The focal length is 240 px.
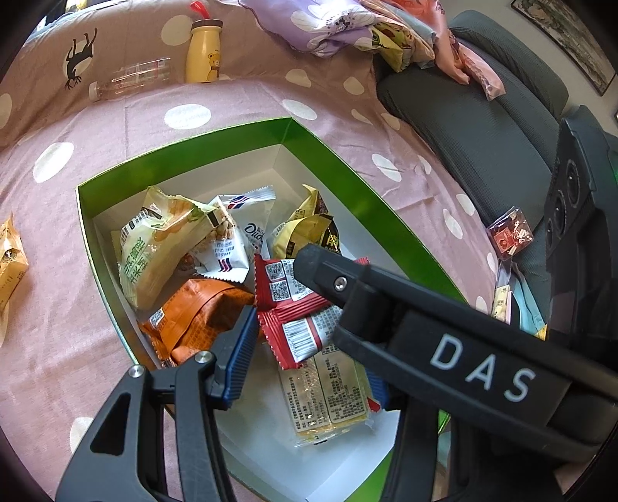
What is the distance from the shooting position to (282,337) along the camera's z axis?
0.11 m

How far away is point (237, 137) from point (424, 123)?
60.5 cm

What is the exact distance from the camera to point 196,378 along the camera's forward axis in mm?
61

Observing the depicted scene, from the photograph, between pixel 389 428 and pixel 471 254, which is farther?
pixel 471 254

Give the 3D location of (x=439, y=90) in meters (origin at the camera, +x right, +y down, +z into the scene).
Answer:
(0.388, -0.484, 0.506)

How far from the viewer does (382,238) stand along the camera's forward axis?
0.20 m

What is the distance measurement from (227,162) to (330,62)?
0.50 meters

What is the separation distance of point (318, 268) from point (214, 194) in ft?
0.54

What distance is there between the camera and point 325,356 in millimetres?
152

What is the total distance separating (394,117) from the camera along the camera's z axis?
589mm

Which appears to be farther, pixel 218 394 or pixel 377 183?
pixel 377 183

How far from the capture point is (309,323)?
112mm

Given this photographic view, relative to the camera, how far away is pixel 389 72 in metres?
0.58

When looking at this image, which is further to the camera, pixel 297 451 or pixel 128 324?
pixel 297 451

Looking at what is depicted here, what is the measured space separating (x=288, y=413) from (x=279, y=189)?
21.1 cm

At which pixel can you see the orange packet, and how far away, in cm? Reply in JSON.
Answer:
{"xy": [201, 309], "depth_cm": 10.9}

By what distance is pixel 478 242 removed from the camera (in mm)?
440

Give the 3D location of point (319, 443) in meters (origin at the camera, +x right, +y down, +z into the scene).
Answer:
(0.007, 0.134, 0.127)
